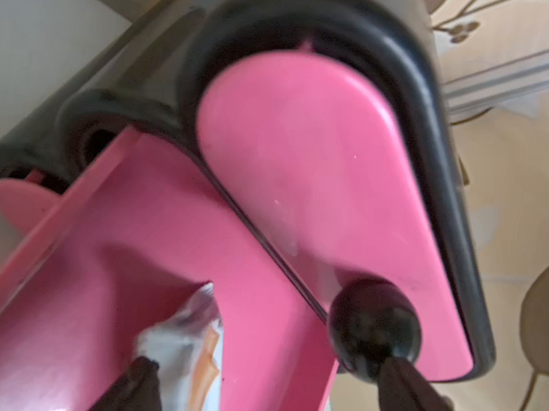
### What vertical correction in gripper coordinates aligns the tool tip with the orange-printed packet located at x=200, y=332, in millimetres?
32 mm down

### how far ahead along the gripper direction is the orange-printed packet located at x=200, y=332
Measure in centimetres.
about 4.1 cm

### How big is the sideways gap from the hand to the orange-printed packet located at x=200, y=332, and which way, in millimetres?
32 mm left

